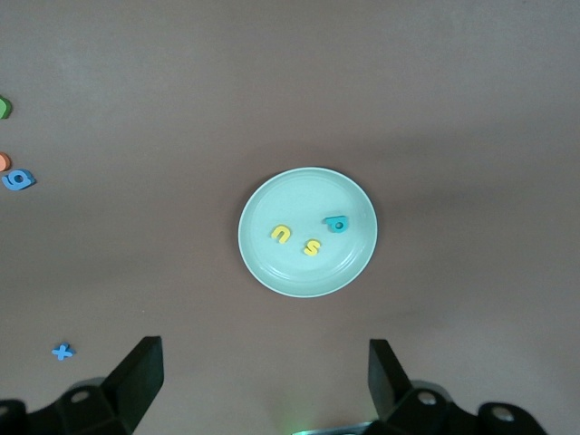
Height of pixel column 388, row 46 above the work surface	0 cm
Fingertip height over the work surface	35 cm
